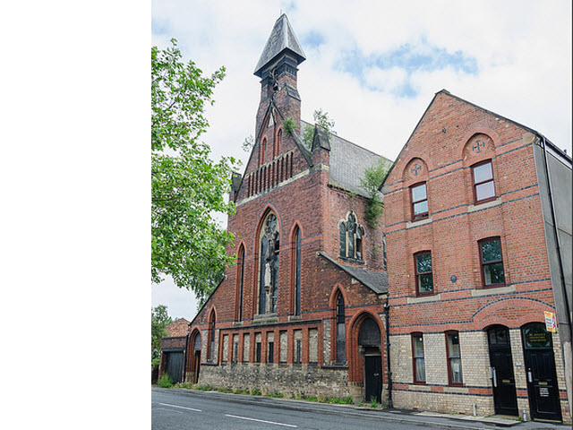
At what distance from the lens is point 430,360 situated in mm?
14383

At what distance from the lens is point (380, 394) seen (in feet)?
55.6

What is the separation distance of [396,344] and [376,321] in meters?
1.55

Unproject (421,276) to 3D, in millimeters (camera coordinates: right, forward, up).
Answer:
(4498, 15477, -2047)

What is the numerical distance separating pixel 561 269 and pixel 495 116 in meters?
5.05

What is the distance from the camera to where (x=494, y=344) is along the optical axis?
42.8 ft

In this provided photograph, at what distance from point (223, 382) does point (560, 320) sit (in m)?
17.4

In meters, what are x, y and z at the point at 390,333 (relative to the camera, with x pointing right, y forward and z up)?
(3.57, 15.87, -4.06)

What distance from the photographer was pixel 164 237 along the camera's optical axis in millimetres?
10070

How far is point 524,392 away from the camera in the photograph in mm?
11992

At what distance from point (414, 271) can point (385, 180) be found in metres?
3.66

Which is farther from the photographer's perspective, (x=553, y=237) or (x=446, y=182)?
(x=446, y=182)

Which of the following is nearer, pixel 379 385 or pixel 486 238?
pixel 486 238

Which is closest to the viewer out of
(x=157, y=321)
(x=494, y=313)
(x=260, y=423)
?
(x=260, y=423)

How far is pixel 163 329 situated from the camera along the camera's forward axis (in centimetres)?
3766

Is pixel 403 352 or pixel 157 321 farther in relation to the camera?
pixel 157 321

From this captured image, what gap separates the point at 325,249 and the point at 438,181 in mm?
6954

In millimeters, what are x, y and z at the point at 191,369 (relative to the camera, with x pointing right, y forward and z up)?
(-5730, 27859, -9280)

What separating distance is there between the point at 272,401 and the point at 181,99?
12.4 metres

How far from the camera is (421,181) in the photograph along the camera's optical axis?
16.1 metres

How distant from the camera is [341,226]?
22.2m

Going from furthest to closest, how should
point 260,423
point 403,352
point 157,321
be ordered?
point 157,321 → point 403,352 → point 260,423

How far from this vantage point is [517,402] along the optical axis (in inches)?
475
